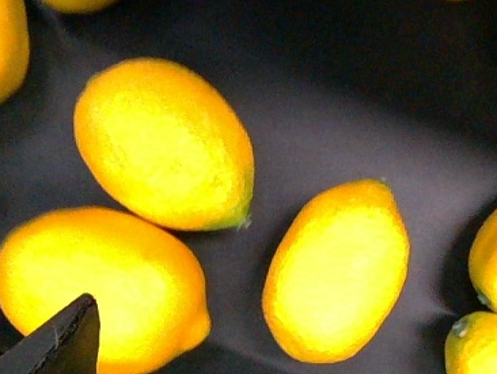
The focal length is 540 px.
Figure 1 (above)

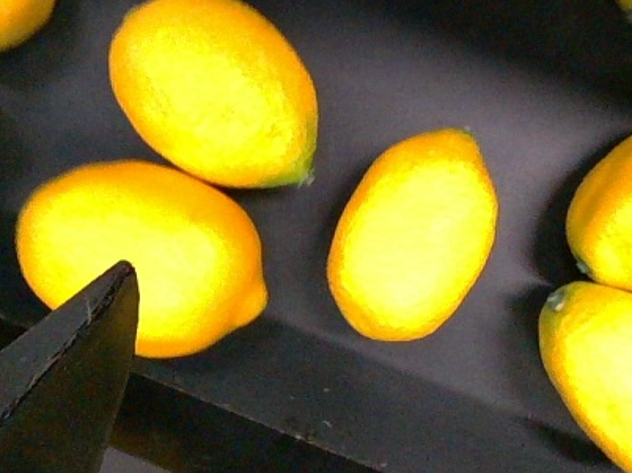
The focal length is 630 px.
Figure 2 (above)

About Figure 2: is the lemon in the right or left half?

Right.

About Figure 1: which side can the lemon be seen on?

Right.

